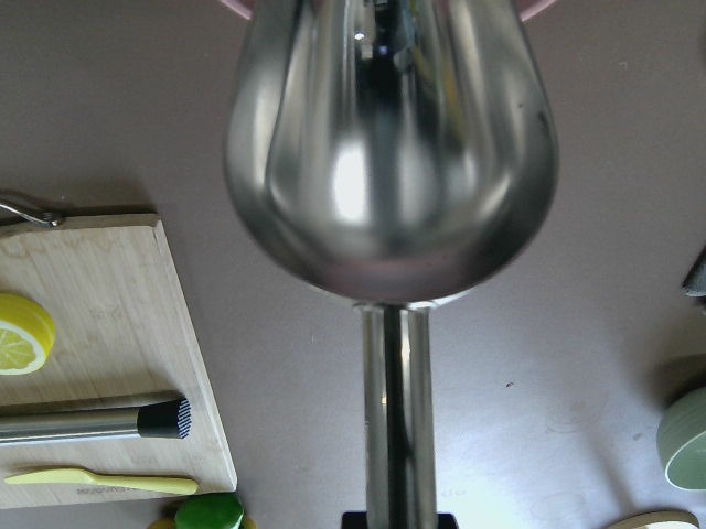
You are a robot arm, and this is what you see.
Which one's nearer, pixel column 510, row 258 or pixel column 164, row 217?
pixel column 510, row 258
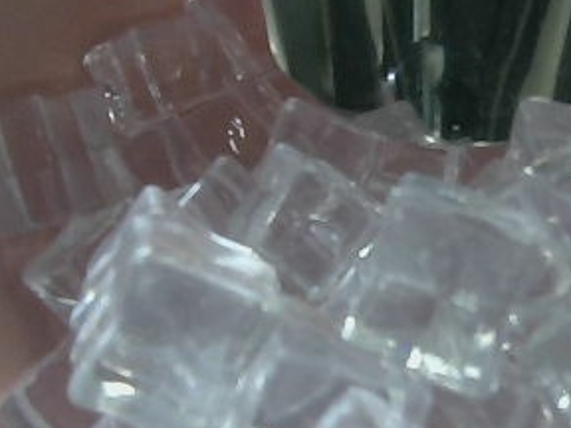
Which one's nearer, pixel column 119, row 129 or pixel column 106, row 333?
pixel column 106, row 333
